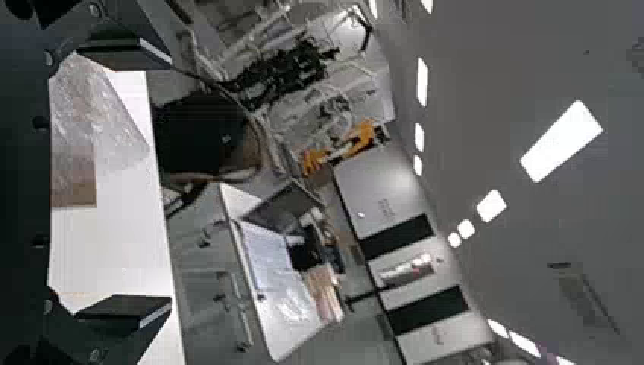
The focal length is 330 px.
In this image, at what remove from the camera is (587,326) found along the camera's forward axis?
349.4 cm

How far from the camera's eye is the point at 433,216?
9867 millimetres

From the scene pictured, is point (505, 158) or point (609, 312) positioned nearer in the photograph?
point (609, 312)

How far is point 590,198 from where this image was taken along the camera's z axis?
260.4 centimetres

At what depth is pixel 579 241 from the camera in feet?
9.823

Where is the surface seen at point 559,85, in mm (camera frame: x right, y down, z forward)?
(1711, -700, 2407)

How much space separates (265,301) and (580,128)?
249.2 cm

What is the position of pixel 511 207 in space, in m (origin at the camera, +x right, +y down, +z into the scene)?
(2.390, 0.346, 4.266)

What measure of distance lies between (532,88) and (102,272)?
10.546ft

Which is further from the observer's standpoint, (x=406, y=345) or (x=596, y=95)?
(x=406, y=345)

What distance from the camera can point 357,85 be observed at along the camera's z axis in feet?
22.270

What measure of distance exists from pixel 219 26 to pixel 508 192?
13.972 ft

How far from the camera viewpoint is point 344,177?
34.020 ft

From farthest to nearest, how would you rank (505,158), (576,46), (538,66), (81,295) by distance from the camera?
(505,158) → (538,66) → (576,46) → (81,295)

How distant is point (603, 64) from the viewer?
6.417 feet

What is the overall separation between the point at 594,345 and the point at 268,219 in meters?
4.193

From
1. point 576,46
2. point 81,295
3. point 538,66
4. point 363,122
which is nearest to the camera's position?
point 81,295

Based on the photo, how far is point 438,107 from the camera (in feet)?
18.233

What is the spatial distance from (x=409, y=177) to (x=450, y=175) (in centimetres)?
359.2

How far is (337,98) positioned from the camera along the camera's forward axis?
418.2 centimetres

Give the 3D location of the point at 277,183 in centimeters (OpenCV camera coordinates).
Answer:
(-65.7, 3.0, 434.4)

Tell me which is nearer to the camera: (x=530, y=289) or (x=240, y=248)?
(x=240, y=248)

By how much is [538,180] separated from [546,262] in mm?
1296
